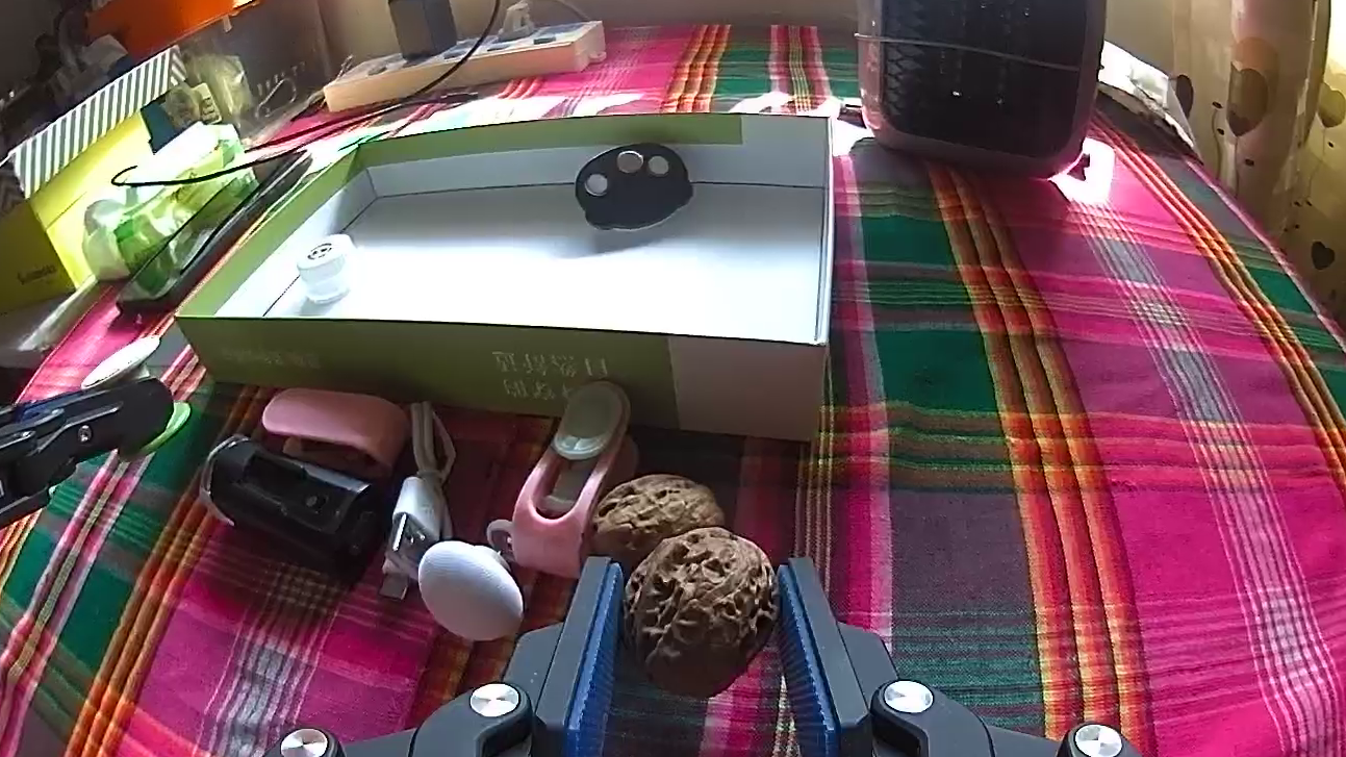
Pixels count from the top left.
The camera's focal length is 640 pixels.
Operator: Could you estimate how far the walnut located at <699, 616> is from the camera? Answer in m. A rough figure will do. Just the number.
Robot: 0.10
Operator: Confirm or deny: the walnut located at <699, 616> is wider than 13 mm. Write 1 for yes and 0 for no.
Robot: 1
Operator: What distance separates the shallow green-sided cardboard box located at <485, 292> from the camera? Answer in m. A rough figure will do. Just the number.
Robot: 0.23
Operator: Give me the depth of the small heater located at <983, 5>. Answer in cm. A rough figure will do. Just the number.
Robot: 21
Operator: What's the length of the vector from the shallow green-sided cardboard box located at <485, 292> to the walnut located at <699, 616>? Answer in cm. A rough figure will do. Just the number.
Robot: 17
